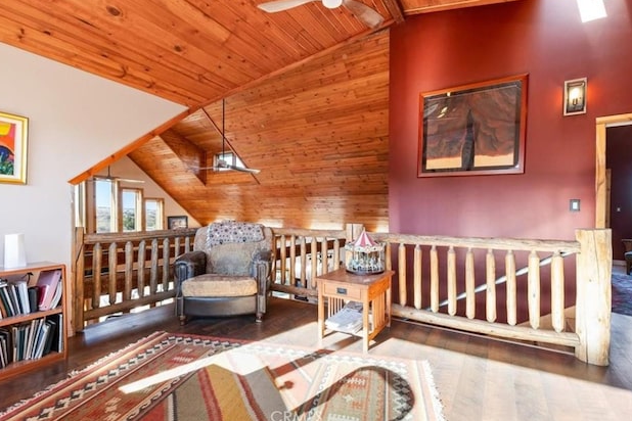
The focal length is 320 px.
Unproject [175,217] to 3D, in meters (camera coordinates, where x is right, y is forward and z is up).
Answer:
(-4.17, 9.49, -0.19)

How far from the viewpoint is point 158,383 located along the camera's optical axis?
2023 millimetres

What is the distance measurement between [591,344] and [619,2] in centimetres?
312

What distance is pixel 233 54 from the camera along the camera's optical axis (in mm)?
3464

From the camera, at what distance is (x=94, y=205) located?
7.88 metres

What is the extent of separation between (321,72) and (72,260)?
3.86 metres

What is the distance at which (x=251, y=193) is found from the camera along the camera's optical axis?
7.87m

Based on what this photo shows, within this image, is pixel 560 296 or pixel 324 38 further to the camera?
pixel 324 38

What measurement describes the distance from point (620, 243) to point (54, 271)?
9202 millimetres

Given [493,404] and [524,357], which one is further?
[524,357]

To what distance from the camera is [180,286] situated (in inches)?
123

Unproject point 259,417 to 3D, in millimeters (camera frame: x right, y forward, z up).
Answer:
(-301, 1703, -1099)

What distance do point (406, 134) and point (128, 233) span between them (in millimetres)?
3323

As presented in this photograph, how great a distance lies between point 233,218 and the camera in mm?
9269

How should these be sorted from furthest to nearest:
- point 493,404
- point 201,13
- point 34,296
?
point 201,13 > point 34,296 > point 493,404

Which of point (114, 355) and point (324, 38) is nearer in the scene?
point (114, 355)

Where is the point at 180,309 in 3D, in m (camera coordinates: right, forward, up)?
(-1.30, 3.08, -0.95)

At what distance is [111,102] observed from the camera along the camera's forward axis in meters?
3.07

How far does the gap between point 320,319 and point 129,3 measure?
2.95 m

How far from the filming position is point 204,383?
2.02 metres

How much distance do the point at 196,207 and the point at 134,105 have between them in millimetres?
6581

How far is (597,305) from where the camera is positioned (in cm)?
226

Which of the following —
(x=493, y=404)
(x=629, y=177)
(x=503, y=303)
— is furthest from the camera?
(x=629, y=177)
